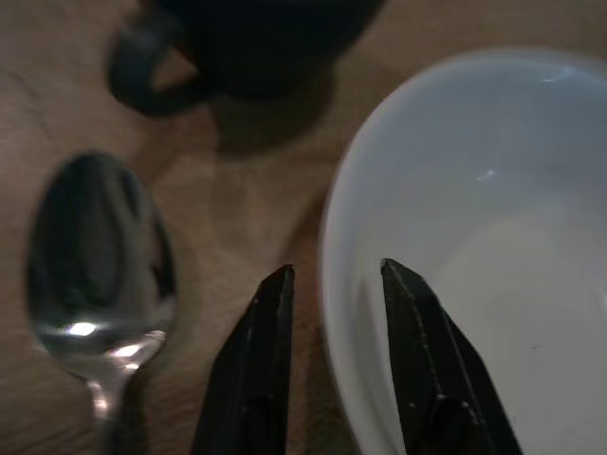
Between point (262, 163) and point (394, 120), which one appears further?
point (262, 163)

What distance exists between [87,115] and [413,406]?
0.142 m

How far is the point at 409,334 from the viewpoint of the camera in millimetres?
81

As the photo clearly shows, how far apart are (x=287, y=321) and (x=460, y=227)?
0.088 meters

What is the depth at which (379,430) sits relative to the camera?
0.276 ft

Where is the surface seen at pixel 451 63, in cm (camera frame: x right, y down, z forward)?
(4.5, -5.1, 12.1)

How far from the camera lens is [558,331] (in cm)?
14.0

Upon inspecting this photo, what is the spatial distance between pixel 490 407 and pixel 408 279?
3.2cm

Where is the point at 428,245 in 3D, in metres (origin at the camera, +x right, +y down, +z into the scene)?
(0.042, 0.007, 0.136)

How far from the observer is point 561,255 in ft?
0.494

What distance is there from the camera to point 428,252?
0.136 meters

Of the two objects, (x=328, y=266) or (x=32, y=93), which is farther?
(x=32, y=93)

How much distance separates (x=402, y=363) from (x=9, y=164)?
0.442 ft

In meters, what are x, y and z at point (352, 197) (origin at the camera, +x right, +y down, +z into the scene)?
(0.011, -0.007, 0.098)

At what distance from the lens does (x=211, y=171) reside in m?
0.143

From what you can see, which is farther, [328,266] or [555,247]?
[555,247]

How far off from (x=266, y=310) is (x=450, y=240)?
3.38 inches

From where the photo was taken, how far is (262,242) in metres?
0.138

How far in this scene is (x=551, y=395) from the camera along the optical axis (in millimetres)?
130

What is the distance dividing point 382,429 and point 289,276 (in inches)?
1.57

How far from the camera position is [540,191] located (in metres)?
0.151
